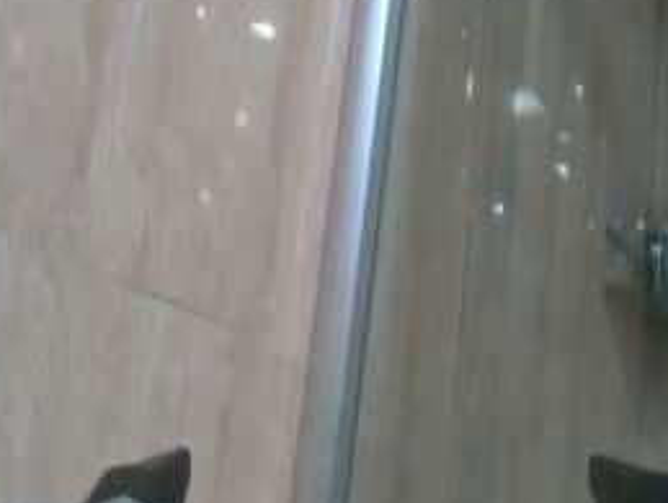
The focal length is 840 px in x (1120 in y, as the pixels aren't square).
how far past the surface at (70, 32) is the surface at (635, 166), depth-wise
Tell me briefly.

17 centimetres behind.

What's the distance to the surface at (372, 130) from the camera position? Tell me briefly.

Approximately 76 centimetres.

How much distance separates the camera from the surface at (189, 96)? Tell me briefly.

Somewhere near 64 centimetres.

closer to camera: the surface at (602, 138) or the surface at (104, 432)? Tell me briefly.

That's the surface at (104, 432).

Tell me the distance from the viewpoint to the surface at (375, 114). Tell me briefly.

Approximately 76 centimetres.

